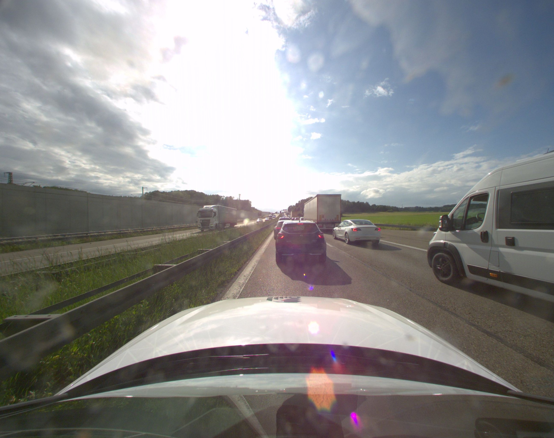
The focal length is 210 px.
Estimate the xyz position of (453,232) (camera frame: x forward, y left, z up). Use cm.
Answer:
(451, -376, -32)

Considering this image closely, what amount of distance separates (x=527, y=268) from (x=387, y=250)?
6.37 meters

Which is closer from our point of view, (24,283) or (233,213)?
(24,283)

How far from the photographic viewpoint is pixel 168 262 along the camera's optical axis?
14.1 ft

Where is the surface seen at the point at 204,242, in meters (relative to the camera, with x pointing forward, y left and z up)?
(6.53, 2.39, -0.78)

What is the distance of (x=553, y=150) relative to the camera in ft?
10.3

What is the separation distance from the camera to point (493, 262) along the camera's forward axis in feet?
12.0

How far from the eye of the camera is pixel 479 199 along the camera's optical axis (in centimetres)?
432

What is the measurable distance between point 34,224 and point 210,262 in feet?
89.4

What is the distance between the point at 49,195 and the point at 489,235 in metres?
33.9

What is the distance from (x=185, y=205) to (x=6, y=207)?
3427 cm

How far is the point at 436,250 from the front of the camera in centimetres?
511

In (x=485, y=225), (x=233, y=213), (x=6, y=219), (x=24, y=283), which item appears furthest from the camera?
(x=233, y=213)

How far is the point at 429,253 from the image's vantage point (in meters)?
5.17

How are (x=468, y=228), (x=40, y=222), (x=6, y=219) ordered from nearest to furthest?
(x=468, y=228)
(x=6, y=219)
(x=40, y=222)

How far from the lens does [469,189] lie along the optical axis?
4206mm

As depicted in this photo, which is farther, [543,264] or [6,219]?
[6,219]

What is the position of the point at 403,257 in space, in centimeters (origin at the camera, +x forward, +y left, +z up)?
(776, -458, -147)

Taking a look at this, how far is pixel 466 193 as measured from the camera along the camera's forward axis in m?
4.27

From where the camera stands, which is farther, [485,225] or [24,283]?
[485,225]

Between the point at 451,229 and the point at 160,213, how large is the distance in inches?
1837

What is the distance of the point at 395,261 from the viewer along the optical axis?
707 centimetres

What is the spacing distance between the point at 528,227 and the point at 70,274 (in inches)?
282
